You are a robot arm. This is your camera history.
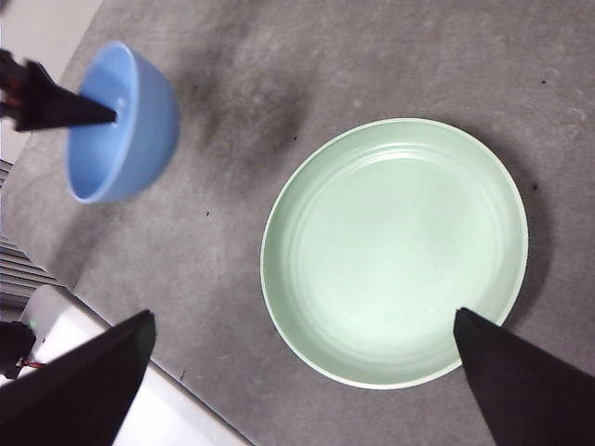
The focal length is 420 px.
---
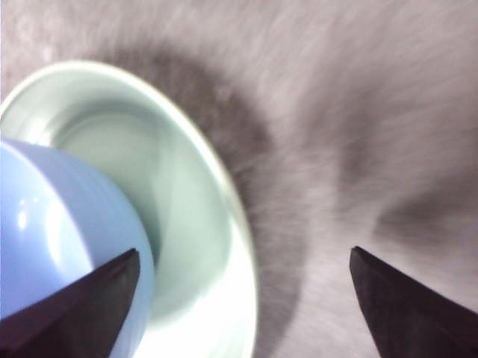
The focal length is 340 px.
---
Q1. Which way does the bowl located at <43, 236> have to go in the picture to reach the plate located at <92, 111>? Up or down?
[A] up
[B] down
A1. [A]

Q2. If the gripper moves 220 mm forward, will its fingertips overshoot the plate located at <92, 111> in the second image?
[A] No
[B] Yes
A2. [B]

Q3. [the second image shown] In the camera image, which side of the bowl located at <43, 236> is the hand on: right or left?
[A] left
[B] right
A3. [B]

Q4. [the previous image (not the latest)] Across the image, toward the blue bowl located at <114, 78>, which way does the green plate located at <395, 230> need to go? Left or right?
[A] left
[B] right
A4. [A]

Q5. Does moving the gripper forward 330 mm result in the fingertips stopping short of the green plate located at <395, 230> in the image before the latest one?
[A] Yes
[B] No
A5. [B]

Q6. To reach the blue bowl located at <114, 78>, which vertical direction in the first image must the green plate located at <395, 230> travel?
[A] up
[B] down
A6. [A]

